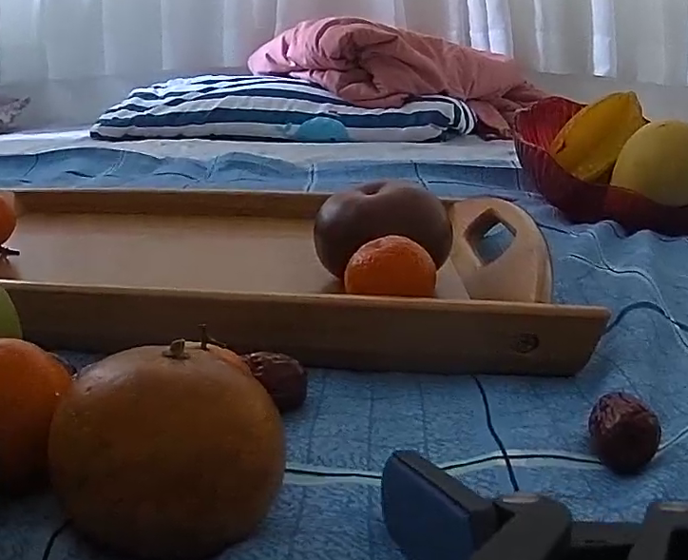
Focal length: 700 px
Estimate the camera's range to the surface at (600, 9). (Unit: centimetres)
About 171.9 centimetres.

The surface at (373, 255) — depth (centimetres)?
About 28.4 centimetres.

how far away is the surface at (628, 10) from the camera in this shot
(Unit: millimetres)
About 1719 millimetres.

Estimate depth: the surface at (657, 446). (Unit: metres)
About 0.179 metres.

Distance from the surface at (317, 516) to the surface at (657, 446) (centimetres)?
About 9.6 centimetres.

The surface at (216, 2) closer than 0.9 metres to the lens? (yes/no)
No.

